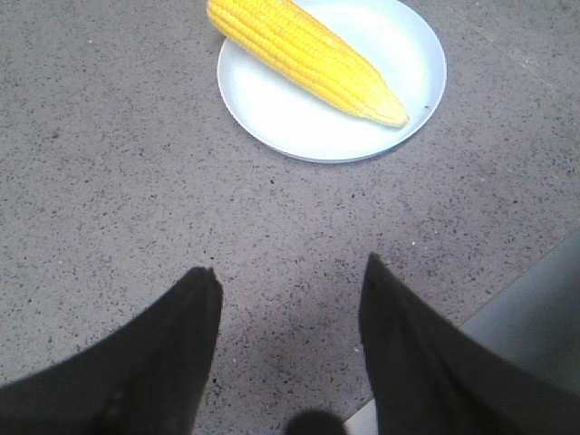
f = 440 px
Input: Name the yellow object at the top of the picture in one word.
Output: Corn
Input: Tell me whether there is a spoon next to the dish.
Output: No, there is no spoon.
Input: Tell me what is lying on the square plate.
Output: The plate is round; corn is on it.
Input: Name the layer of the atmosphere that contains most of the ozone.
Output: The stratosphere
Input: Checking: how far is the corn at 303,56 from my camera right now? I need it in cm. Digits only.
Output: 33.0
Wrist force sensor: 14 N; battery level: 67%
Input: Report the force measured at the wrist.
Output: The wrist force sensor reads 14 N.
